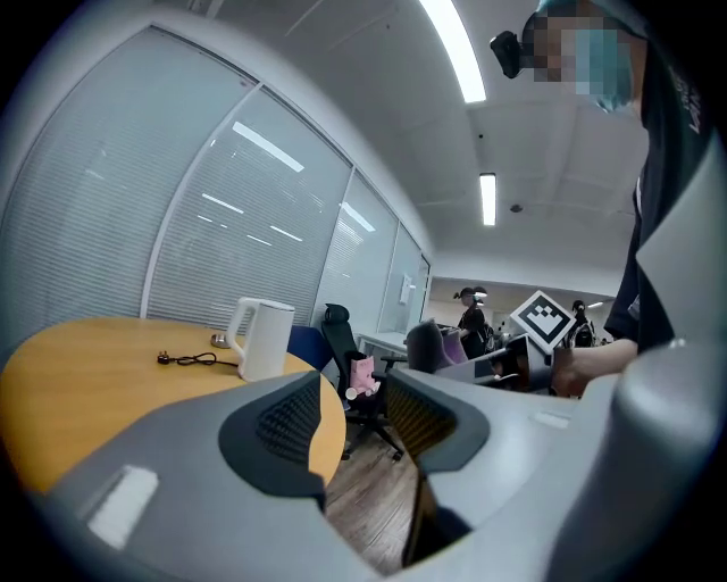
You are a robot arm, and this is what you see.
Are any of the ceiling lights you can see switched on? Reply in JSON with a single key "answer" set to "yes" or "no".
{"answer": "yes"}
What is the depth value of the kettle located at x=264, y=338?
around 0.46 meters
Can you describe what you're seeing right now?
Between my gripper's jaws I see an office with a white kettle on a rounded wooden table, a black office chair with a pink item on it, glass partitions with blinds, and a masked person standing close by on the right.
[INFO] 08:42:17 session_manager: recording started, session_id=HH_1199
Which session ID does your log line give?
HH_1199
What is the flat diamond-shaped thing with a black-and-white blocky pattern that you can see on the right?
A fiducial marker
